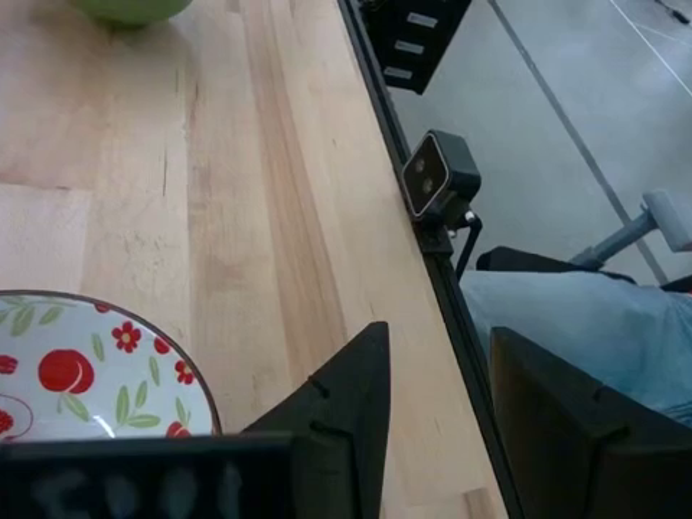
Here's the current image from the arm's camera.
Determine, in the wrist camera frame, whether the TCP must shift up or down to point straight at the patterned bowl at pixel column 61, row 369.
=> Down.
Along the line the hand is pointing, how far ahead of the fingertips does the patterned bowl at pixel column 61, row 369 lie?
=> 4.7 centimeters.
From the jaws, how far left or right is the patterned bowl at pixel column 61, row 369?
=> 13.4 centimeters to the left.
